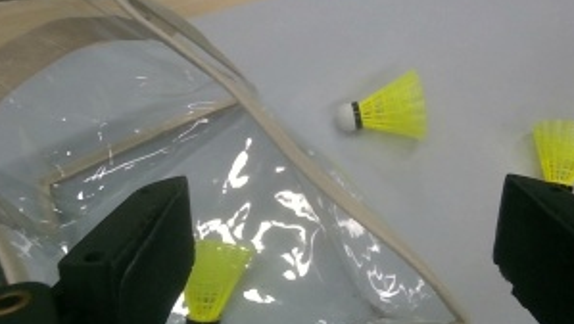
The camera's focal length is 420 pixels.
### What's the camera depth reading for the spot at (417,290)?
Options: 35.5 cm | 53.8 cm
35.5 cm

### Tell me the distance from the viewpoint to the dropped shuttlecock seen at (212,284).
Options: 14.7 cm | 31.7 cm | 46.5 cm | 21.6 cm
31.7 cm

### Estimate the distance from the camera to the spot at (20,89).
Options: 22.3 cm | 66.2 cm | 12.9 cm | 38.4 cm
38.4 cm

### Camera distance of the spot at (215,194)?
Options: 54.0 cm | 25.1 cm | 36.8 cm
36.8 cm

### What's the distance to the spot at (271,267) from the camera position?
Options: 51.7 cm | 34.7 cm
34.7 cm

